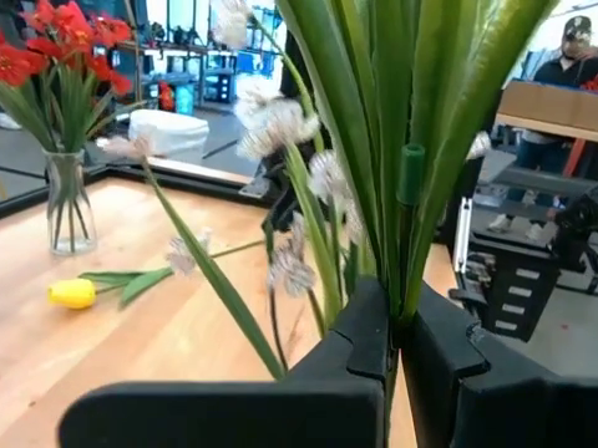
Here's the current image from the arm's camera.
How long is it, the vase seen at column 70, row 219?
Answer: approx. 0.146 meters
